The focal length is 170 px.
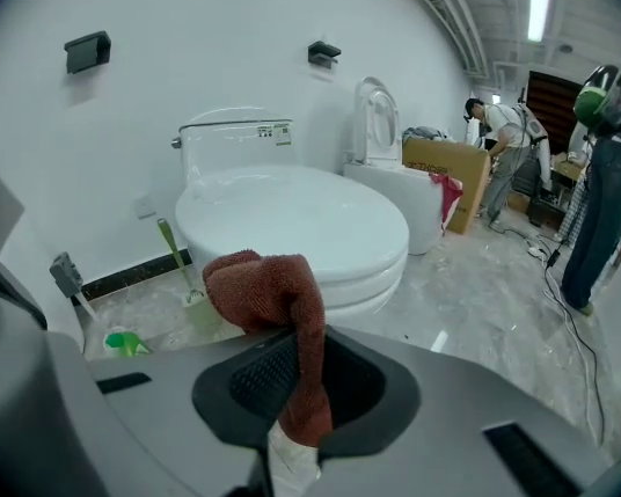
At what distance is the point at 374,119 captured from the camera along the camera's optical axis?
0.84m

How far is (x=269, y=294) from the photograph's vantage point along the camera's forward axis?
9.5 cm

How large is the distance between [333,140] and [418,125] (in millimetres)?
1348

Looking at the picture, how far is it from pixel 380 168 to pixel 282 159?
56.2 cm

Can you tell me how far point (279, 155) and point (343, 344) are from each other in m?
0.60

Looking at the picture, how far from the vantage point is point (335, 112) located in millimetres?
943

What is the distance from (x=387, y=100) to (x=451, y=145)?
2.020 ft

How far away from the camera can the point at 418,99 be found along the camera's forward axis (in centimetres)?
135.8

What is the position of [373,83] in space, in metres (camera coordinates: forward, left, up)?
(0.795, -0.384, 1.007)

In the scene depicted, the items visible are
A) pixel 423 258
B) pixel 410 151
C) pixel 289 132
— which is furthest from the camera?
pixel 410 151

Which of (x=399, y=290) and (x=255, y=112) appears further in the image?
(x=399, y=290)

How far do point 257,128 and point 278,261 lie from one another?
0.58 m

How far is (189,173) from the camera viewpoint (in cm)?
42.6

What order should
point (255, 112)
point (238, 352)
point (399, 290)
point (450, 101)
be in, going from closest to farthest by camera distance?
1. point (238, 352)
2. point (255, 112)
3. point (399, 290)
4. point (450, 101)

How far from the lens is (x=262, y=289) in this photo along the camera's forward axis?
0.312ft

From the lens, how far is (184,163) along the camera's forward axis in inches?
16.33

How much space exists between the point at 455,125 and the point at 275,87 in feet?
11.51

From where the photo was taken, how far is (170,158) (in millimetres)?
592

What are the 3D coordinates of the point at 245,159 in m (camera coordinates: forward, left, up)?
(0.504, 0.210, 0.283)

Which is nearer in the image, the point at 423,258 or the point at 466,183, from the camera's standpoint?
the point at 423,258

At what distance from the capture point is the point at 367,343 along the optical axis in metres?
0.08

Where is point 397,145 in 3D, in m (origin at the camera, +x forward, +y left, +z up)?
(0.992, -0.582, 0.685)
